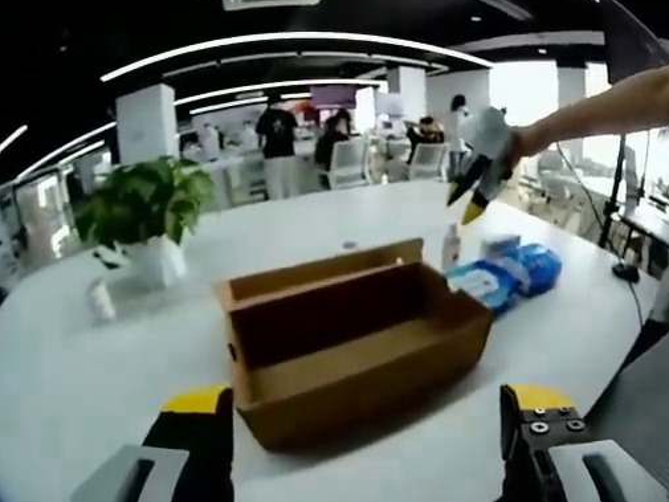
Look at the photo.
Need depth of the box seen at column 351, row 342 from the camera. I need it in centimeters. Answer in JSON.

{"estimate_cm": 39}

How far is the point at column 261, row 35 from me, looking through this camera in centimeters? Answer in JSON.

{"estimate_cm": 311}

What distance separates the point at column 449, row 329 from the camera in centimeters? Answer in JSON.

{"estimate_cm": 37}

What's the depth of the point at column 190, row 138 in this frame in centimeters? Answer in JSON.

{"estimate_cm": 561}

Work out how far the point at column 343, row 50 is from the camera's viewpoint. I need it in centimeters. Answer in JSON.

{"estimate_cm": 475}

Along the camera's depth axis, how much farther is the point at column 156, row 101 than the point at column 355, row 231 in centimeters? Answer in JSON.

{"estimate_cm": 323}

